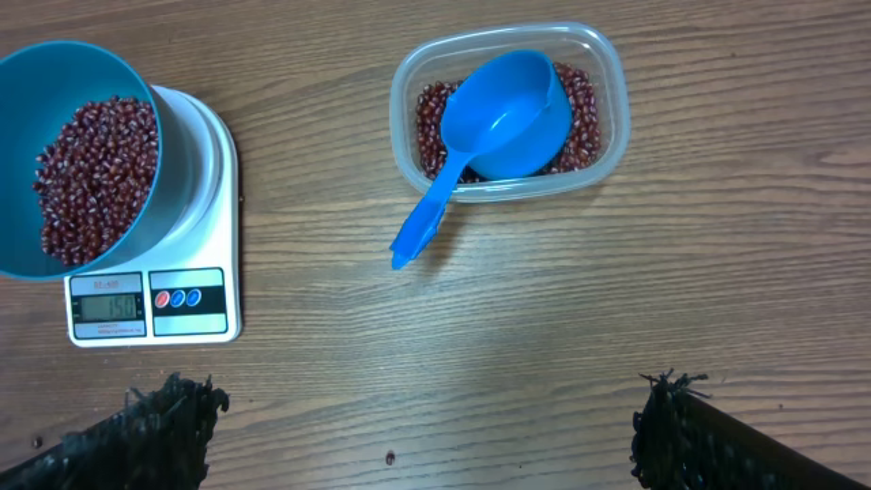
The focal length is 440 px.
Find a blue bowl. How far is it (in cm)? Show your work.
Location: (61, 74)
Edges: (96, 46), (96, 268)
Apparent size = 268 - 46 = 222 px
Actual size ≈ 15.6 cm
Depth = focal length * actual size / apparent size = 440 * 15.6 / 222 = 30.9 cm
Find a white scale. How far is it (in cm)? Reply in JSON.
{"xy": [158, 300], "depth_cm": 37.0}
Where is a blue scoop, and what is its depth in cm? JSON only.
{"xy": [506, 120], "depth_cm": 34.3}
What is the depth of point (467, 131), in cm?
33.2
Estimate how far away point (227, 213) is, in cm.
36.8
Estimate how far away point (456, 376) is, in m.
0.354
